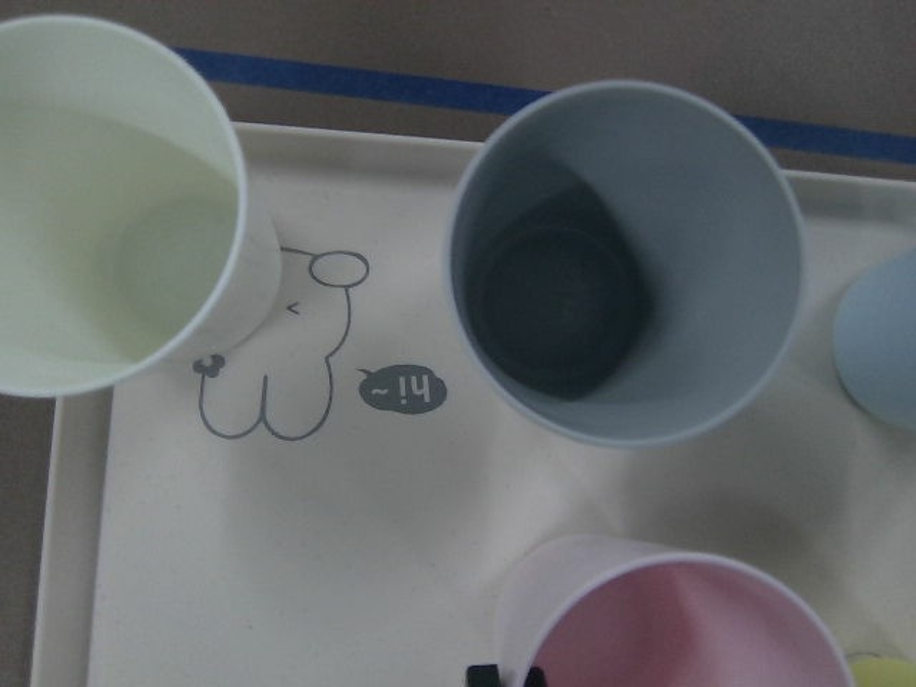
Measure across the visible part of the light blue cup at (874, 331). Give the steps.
Actual size ≈ 4.6 cm
Edges: (874, 268), (874, 414)
Size in the image = 414 − 268 = 146 px
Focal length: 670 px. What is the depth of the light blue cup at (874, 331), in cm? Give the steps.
Depth = focal length × actual size ÷ size in the image = 670 × 4.6 ÷ 146 = 21.1 cm
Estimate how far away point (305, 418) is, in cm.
21.6
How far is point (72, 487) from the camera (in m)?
0.21
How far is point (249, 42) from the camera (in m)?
0.22
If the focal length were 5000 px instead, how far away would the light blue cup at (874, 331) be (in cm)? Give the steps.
Depth = focal length × actual size ÷ size in the image = 5000 × 4.6 ÷ 146 = 157.5 cm
